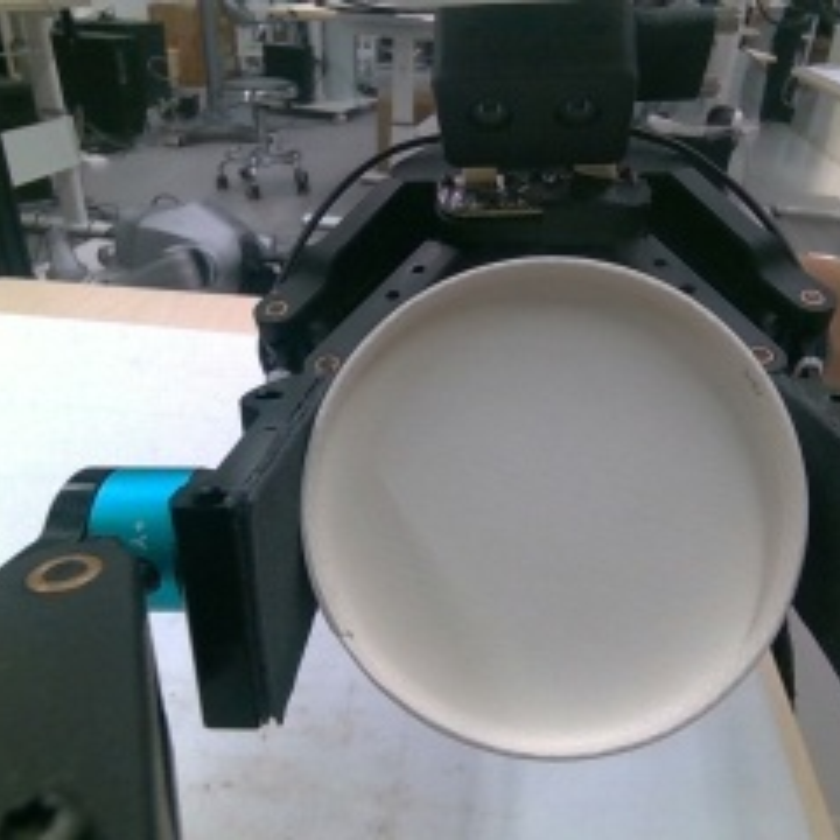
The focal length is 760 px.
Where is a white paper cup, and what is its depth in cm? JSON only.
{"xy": [554, 467], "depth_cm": 8.9}
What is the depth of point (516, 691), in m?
0.084
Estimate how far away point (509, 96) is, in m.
0.151
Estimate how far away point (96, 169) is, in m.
3.146
